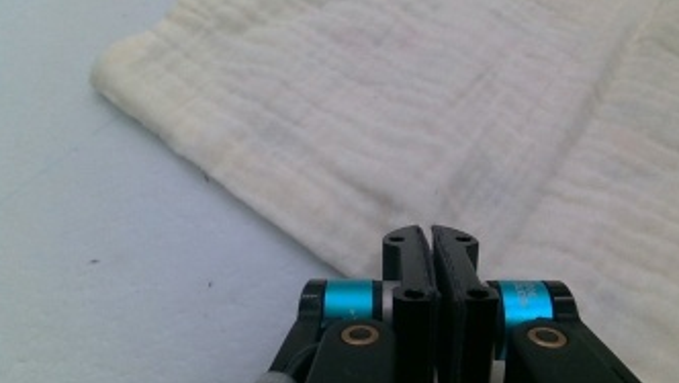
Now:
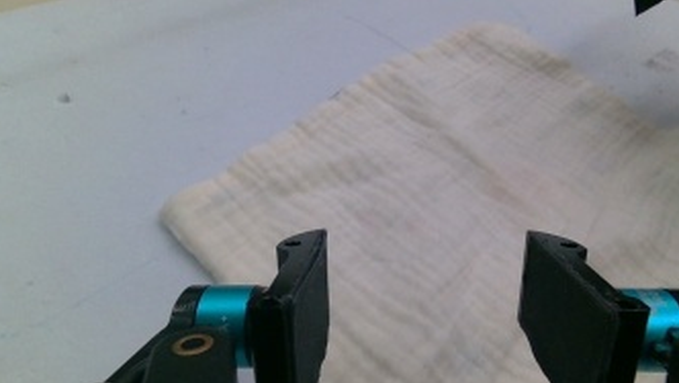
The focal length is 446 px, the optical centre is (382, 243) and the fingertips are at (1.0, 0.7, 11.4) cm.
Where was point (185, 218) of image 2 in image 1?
[117, 75]
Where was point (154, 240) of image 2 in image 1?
[86, 108]
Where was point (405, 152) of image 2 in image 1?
out of view
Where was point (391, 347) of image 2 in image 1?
[390, 175]
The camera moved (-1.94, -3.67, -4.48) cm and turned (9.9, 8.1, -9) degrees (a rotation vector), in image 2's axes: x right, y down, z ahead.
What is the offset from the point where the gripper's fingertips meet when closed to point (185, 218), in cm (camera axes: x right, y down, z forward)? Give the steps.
Same point in image 1: (117, 75)
Lens distortion: small
Corrected for the turn = (117, 75) rotated by (-9.9, -8.1, 9) degrees = (69, 102)
Disparity in x = 69 - 185 = -116 px
Pixels from centre = 69 - 382 = -313 px
Depth = (focal length * move right - pixels from centre * move ahead) / disparity = (446 * (-1.94) - (-313) * (-4.48)) / (-116) = (-865.24 - 1402.24) / (-116) = -2267.48 / (-116) = 19.5 cm
Right of the camera = (x - centre x) * depth / focal length = (185 - 382) * 19.5 / 446 = -8.6 cm
Down from the camera = (y - centre y) * depth / focal length = (218 - 243) * 19.5 / 446 = -1.1 cm
Offset = (right, down, depth) - fingertips = (-8.6, -1.1, 19.5) - (1.0, 0.7, 11.4) = (-9.6, -1.8, 8.1) cm
If I closed now, would that point be between the fingertips? no
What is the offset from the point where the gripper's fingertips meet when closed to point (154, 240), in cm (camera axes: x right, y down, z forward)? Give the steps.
Same point in image 1: (86, 108)
Lens distortion: small
Corrected for the turn = (86, 108) rotated by (-9.9, -8.1, 9) degrees = (24, 127)
Disparity in x = 24 - 154 = -130 px
Pixels from centre = 24 - 382 = -358 px
Depth = (focal length * move right - pixels from centre * move ahead) / disparity = (446 * (-1.94) - (-358) * (-4.48)) / (-130) = (-865.24 - 1603.84) / (-130) = -2469.08 / (-130) = 19.0 cm
Right of the camera = (x - centre x) * depth / focal length = (154 - 382) * 19.0 / 446 = -9.7 cm
Down from the camera = (y - centre y) * depth / focal length = (240 - 243) * 19.0 / 446 = -0.1 cm
Offset = (right, down, depth) - fingertips = (-9.7, -0.1, 19.0) - (1.0, 0.7, 11.4) = (-10.7, -0.8, 7.6) cm
If I closed now, would that point be between the fingertips? no
